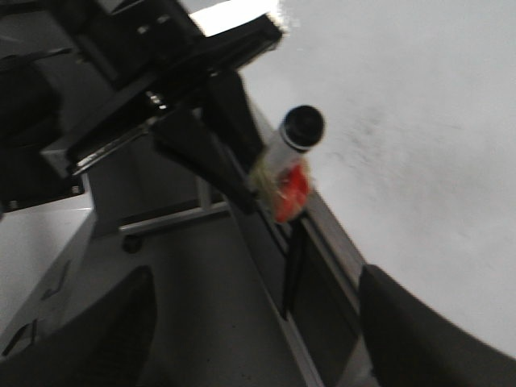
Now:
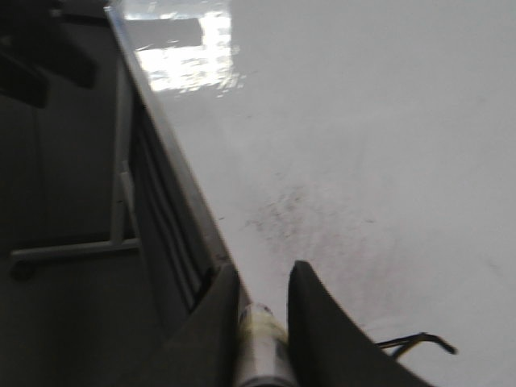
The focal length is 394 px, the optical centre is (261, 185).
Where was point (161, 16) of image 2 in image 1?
out of view
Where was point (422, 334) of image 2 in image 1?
out of view
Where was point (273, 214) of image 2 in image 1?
[353, 141]
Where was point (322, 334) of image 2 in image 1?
on the gripper
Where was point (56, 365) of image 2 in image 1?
[176, 320]
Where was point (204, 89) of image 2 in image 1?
hidden
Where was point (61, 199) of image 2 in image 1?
[152, 175]
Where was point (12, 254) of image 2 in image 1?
[120, 229]
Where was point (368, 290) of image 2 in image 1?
[464, 196]
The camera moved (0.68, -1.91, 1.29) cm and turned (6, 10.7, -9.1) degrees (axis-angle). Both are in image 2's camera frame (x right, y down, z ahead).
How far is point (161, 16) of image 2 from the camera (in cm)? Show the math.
Match in image 1: out of view, so can't triangulate
Estimated depth ≈ 64.6 cm
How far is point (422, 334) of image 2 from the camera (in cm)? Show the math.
Match in image 1: out of view, so can't triangulate
Estimated depth ≈ 25.3 cm
